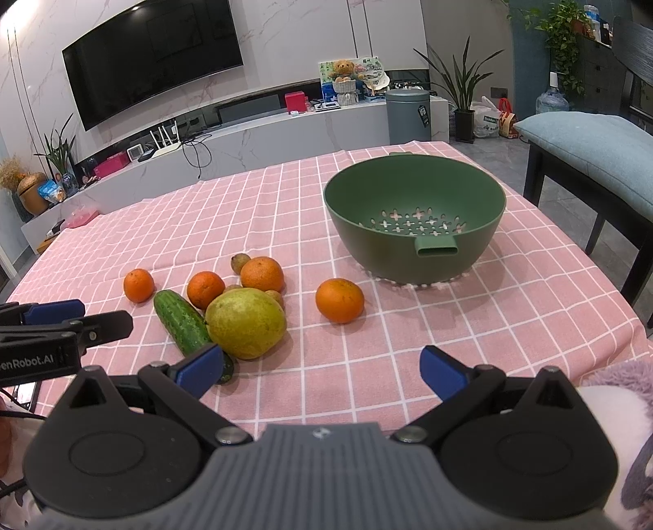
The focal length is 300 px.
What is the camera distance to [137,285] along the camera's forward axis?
0.341 m

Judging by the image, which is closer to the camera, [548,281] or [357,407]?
[357,407]

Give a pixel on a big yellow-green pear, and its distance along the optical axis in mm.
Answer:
[244,321], 229 mm

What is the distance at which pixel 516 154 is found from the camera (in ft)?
5.041

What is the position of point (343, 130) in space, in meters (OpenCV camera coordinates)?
(0.119, -0.844, 1.626)

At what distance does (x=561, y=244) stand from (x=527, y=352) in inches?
7.49

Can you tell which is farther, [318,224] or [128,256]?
[128,256]

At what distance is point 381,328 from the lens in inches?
10.43

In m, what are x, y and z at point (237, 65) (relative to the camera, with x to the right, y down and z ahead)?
(-0.502, -1.243, 1.438)

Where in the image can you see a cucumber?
[186, 323]

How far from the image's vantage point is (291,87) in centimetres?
167.6

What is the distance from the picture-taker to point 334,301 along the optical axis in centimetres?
25.9

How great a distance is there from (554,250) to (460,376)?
1.044ft

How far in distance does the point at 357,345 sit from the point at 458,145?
1887 mm

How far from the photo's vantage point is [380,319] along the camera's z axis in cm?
27.4

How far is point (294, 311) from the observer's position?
0.987ft

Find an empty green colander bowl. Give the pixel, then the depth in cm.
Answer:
(416, 220), 38.3 cm

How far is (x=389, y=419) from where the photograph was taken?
0.659 feet

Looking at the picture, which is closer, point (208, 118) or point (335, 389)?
point (335, 389)

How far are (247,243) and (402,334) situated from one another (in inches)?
9.70
